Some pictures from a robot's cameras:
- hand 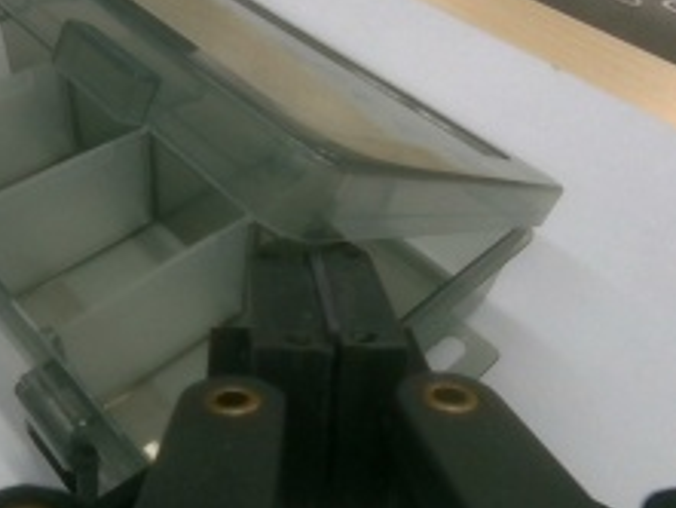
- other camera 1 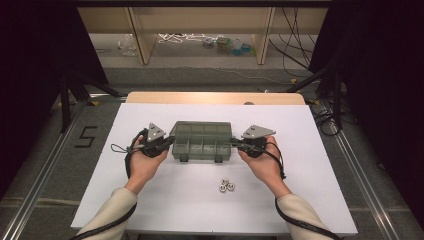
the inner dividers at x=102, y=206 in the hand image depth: 7.8 in.
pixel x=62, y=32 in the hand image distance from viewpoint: 5.6 in.
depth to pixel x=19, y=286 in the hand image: 7.4 in.
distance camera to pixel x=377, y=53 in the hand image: 12.5 in.
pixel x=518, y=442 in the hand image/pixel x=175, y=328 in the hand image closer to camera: Pixel x=518, y=442 in the hand image.
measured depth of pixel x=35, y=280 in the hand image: 7.6 in.
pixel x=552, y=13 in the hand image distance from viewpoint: 16.3 in.
